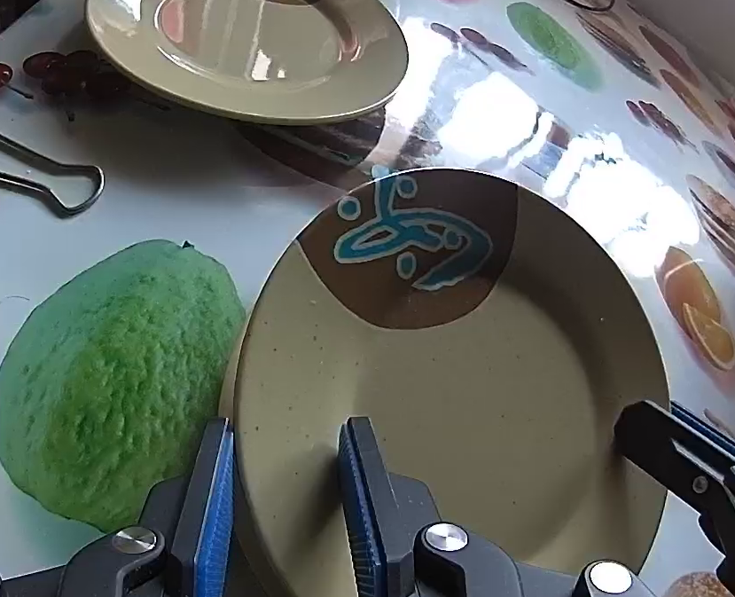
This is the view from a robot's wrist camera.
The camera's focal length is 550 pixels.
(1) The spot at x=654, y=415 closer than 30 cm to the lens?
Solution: yes
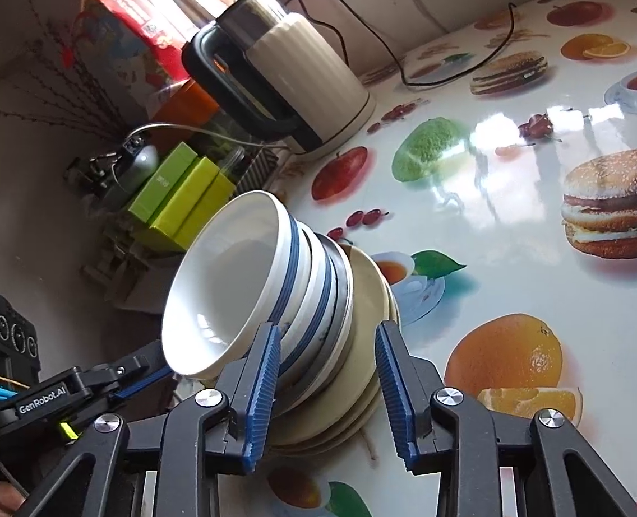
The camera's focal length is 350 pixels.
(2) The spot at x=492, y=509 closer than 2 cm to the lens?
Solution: no
